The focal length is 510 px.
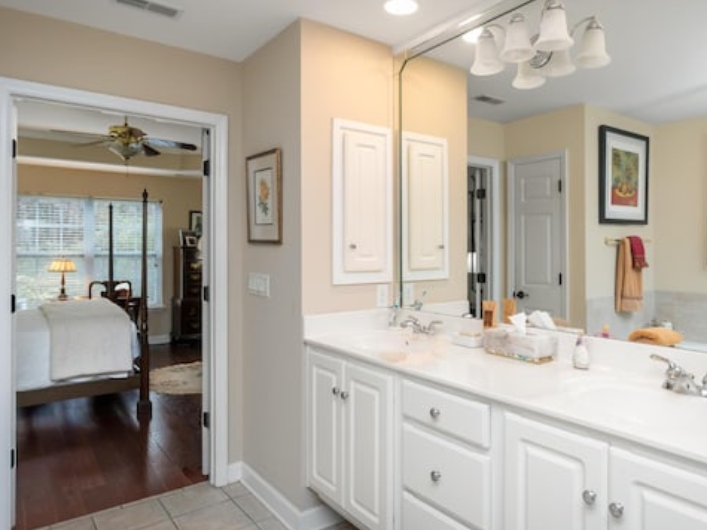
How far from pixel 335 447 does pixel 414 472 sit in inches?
20.7

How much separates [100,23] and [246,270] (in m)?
1.43

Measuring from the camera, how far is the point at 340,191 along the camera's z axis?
2.59m

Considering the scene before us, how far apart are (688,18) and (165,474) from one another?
344 cm

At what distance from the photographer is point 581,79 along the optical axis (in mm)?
1925

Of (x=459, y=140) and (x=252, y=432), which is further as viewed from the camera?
(x=252, y=432)

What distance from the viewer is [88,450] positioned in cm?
359

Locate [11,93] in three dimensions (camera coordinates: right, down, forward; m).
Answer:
(-1.57, -0.80, 2.48)

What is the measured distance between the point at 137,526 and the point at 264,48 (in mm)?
2515

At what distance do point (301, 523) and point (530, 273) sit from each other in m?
1.59

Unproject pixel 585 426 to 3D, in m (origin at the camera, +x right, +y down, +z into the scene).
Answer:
(0.59, 0.41, 1.26)

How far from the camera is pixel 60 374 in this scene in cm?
414

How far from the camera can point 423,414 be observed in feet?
5.95

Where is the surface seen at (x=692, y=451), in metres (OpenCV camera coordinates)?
(0.74, 0.40, 1.06)

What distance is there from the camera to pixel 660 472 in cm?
112

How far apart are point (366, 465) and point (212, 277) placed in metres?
1.48

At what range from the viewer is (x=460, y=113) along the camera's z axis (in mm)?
2489

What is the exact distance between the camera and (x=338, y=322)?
259cm

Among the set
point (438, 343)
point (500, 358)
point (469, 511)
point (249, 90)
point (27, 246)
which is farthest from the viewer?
point (27, 246)

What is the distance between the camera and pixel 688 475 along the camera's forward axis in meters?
1.08

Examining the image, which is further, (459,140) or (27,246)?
(27,246)

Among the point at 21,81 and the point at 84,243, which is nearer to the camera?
the point at 21,81

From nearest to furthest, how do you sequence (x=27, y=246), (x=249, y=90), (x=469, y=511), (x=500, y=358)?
1. (x=469, y=511)
2. (x=500, y=358)
3. (x=249, y=90)
4. (x=27, y=246)
